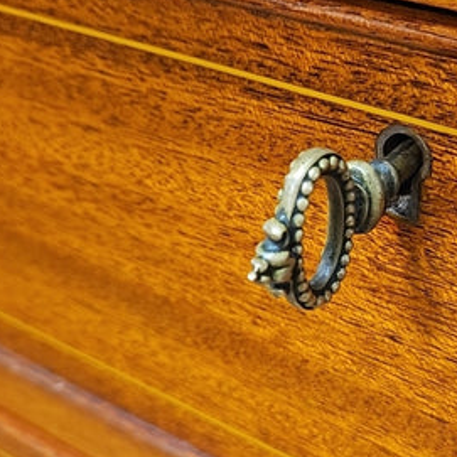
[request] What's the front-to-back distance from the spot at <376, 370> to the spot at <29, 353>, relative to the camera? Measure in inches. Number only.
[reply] 4.1
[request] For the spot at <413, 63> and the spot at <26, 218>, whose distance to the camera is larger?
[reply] spot at <26, 218>
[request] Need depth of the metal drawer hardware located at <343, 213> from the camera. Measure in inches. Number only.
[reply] 13.1
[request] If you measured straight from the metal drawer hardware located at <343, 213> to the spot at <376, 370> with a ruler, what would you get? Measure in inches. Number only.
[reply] 3.0
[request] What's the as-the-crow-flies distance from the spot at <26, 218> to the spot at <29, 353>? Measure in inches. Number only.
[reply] 2.4
